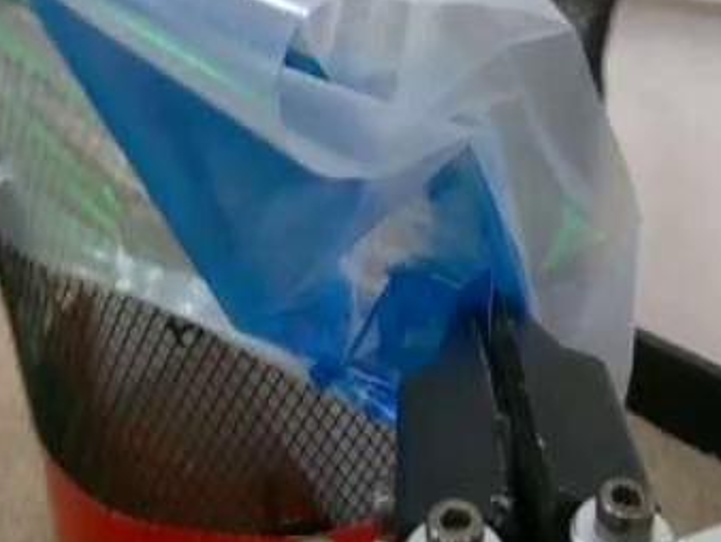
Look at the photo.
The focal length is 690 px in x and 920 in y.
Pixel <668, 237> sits 18.2 inches from the camera.
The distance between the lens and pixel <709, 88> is 16.6 inches.
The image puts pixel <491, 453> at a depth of 3.9 inches.
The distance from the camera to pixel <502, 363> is 4.8 inches.
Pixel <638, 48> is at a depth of 17.8 inches.
